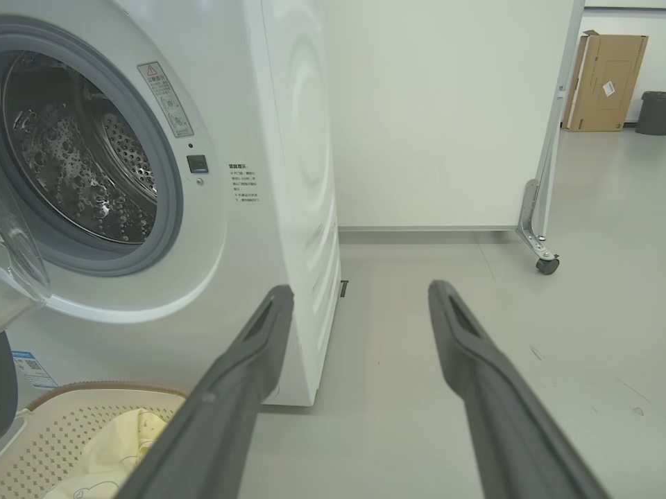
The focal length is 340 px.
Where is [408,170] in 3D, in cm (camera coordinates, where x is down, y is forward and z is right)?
(-23.0, 99.0, 22.0)

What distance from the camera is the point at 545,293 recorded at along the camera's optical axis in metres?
0.85

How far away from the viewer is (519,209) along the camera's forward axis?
1.02 meters

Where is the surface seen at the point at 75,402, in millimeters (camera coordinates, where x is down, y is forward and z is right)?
(234, 550, -394)

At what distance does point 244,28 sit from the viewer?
319mm

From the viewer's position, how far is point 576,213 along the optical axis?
4.066 feet

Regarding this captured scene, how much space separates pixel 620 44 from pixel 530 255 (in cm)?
232.8

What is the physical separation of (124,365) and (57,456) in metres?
0.15

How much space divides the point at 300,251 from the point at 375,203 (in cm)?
59.0

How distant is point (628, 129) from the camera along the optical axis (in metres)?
2.47

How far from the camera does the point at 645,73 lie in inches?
95.14

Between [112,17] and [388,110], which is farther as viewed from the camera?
[388,110]

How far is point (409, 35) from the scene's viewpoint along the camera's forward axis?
2.703ft

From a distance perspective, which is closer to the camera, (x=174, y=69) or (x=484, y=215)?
(x=174, y=69)

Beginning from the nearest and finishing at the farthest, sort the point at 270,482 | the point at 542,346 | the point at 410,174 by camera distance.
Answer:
the point at 270,482 → the point at 542,346 → the point at 410,174

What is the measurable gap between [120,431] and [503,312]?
78.0 centimetres

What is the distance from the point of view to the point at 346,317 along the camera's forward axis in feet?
2.76

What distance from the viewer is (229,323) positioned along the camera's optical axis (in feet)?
1.69

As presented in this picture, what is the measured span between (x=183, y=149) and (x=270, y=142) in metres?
0.10

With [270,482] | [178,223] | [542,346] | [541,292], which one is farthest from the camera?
[541,292]

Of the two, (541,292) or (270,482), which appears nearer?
(270,482)

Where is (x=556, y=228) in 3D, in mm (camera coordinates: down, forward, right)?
(-75, 1151, 785)

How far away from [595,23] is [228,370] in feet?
11.23
